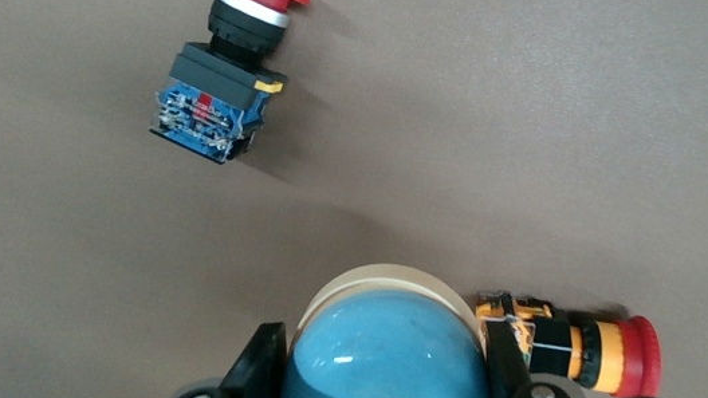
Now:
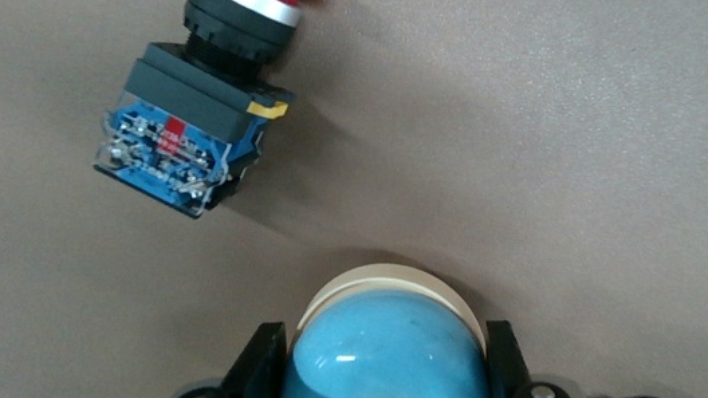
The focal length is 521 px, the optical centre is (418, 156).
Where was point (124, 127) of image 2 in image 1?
[169, 102]
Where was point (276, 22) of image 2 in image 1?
[272, 25]
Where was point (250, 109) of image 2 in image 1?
[256, 85]
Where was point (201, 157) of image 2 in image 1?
[224, 121]
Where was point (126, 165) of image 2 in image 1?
[171, 128]
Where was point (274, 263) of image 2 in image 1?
[277, 203]
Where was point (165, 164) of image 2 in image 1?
[199, 126]
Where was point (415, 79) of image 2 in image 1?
[375, 63]
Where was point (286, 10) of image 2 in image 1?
[279, 16]
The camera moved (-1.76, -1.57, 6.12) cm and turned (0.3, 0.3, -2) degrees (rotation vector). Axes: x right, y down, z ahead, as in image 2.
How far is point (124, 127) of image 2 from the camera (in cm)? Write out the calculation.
Same point in image 1: (169, 102)
Lens distortion: small
Without the rotation = (169, 102) rotated by (-0.3, -0.3, 2) degrees = (168, 96)
Disparity in x = 168 - 124 = 44 px
Pixels from centre = 168 - 418 = -250 px
Depth = (focal length * move right - pixels from centre * move ahead) / disparity = (521 * (-1.76) - (-250) * 6.12) / 44 = (-916.96 - (-1530)) / 44 = 613.04 / 44 = 13.9 cm
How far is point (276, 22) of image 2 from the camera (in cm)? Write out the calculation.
Same point in image 1: (272, 25)
Lens distortion: small
Without the rotation = (272, 25) rotated by (-0.3, -0.3, 2) degrees = (274, 23)
Disparity in x = 274 - 276 = -2 px, too small to triangulate
Estimated depth ≈ 13.9 cm
